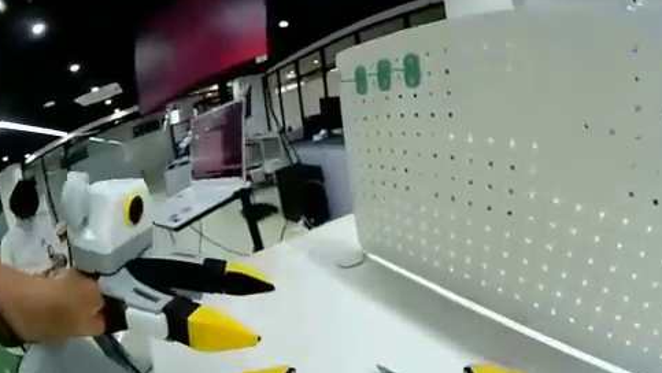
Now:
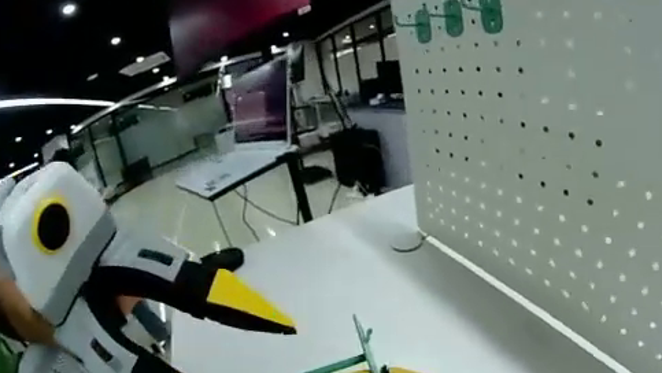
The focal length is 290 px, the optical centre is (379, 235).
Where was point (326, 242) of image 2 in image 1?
[281, 264]
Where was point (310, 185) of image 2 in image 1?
[259, 221]
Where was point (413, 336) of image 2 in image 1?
[361, 331]
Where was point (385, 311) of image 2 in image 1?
[336, 317]
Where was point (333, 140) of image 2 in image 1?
[278, 177]
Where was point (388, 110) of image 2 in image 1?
[330, 146]
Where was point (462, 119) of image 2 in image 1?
[391, 156]
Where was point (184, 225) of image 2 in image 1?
hidden
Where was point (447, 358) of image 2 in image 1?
[391, 344]
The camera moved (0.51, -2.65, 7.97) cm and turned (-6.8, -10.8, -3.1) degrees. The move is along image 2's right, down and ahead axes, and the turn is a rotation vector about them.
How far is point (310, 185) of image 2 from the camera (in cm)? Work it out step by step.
In image 1: (259, 221)
Lens distortion: too large to triangulate
Depth ≈ 320.0 cm
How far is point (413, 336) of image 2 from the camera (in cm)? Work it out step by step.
In image 1: (361, 331)
Lens distortion: small
Corrected for the turn = (361, 331) rotated by (6.8, 10.8, 3.1) degrees = (411, 295)
Parallax in y = 295 - 336 = -41 px
Pixels from centre = 295 - 235 = 60 px
Depth = (focal length · move down - pixels from centre · move ahead) / parallax = (290 · (-2.65) - 60 · 7.97) / (-41) = (-768.5 - 478.2) / (-41) = -1246.7 / (-41) = 30.4 cm
